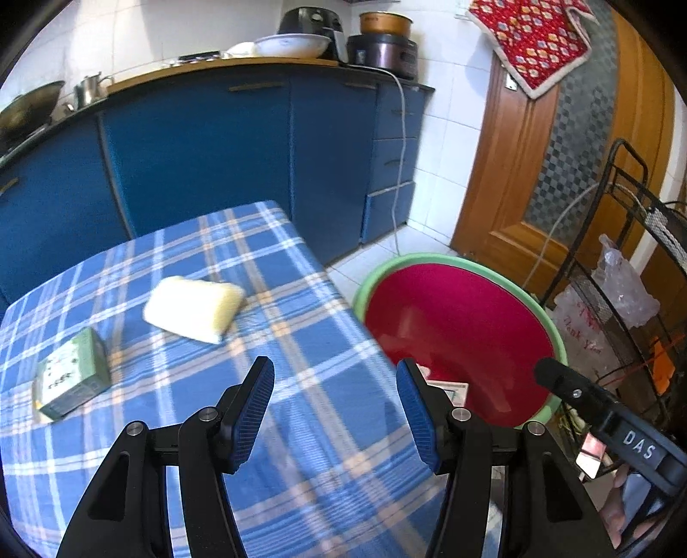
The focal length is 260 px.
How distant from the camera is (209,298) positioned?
18.7 centimetres

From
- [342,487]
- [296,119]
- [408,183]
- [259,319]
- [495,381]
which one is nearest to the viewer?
[342,487]

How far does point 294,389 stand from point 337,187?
33.16 inches

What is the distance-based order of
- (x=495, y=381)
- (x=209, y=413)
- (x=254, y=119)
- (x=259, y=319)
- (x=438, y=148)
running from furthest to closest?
(x=438, y=148) > (x=254, y=119) > (x=495, y=381) > (x=259, y=319) > (x=209, y=413)

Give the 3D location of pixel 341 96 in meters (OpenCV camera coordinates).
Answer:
(0.012, -0.607, 0.652)

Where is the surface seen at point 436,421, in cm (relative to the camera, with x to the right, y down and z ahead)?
(3.2, 4.1, 7.4)

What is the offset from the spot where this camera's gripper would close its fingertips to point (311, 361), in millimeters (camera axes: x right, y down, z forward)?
(-18, 14, 54)

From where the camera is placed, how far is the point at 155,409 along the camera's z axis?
0.474 feet

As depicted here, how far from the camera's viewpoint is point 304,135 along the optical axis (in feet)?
2.159

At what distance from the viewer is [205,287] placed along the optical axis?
0.637ft

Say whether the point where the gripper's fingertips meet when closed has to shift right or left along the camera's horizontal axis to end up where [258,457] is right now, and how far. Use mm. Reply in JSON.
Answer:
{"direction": "left", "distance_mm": 48}

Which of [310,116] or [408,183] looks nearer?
[310,116]

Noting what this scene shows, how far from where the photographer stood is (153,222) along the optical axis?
478 millimetres

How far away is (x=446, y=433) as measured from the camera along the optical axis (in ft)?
0.228

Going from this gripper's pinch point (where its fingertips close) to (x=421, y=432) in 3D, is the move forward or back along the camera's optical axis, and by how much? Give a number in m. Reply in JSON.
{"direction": "back", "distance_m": 0.051}

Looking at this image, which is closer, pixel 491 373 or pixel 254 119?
pixel 491 373

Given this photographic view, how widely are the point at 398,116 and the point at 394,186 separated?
349 millimetres

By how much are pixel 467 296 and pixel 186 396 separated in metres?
0.351

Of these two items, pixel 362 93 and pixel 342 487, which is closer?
pixel 342 487

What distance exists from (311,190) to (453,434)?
32.95 inches

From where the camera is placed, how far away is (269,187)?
682 millimetres

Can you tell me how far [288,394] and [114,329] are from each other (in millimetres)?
189

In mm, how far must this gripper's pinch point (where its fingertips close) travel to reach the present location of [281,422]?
62

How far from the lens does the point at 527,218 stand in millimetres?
906

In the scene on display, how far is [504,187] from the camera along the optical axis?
35.44 inches

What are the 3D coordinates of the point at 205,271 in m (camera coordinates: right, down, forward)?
(-0.136, -0.022, 0.250)

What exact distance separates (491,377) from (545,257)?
92.3 centimetres
